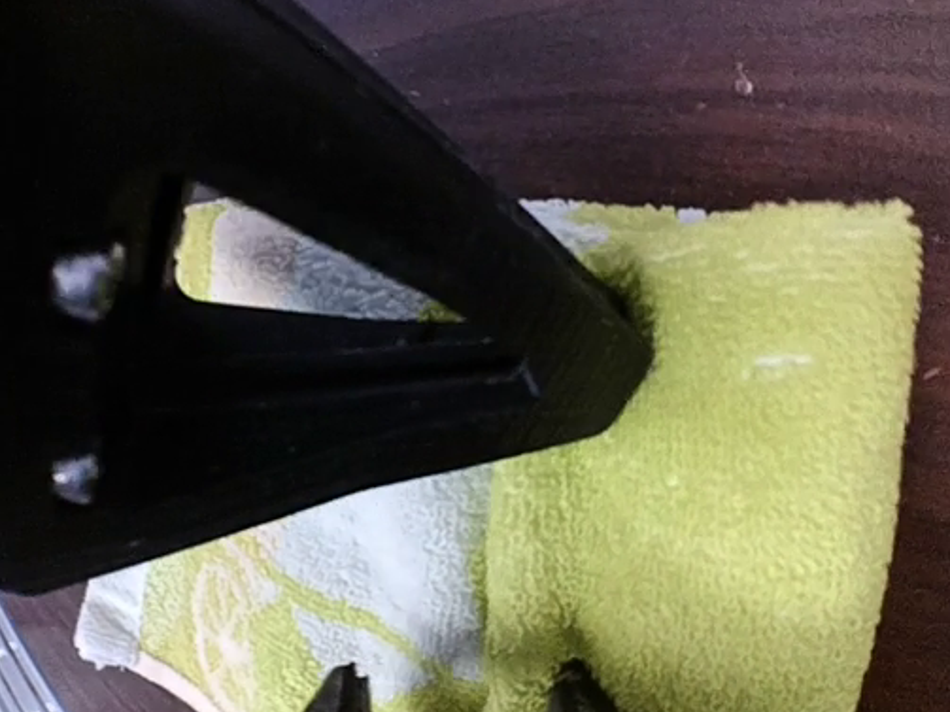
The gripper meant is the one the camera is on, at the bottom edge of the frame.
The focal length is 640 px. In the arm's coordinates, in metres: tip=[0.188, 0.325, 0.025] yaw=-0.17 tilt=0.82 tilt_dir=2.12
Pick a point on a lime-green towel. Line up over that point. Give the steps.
Lime-green towel: pixel (699, 548)
Going straight down, the gripper lands at: (457, 694)
Error right in the picture ≈ 0.040 m
Error up in the picture ≈ 0.026 m
Picture right, in the arm's axes = (cos(yaw), sin(yaw)) = (cos(-0.17), sin(-0.17)) = (0.986, -0.169)
Picture up, in the arm's axes = (-sin(yaw), cos(yaw)) = (0.169, 0.986)
Move = error right * picture right + error up * picture up = 0.040 * (0.986, -0.169) + 0.026 * (0.169, 0.986) = (0.044, 0.019) m
New position = tip + move = (0.188, 0.325) + (0.044, 0.019) = (0.232, 0.344) m
Length of the move = sqrt(0.044^2 + 0.019^2) = 0.048 m
Lined up to begin with (within 0.02 m)? 0.048 >= 0.02, so no
